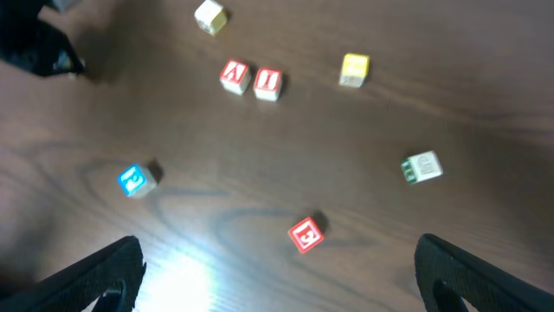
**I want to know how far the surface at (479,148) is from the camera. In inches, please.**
Roughly 14.1 inches.

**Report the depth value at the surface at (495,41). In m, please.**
It's roughly 0.394 meters from the lens.

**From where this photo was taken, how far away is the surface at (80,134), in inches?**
It's about 16.0 inches away.

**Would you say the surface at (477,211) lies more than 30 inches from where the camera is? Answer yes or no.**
No

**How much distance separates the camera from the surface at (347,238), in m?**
Depth: 0.344 meters.

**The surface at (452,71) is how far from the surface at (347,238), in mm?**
Roughly 273 millimeters.

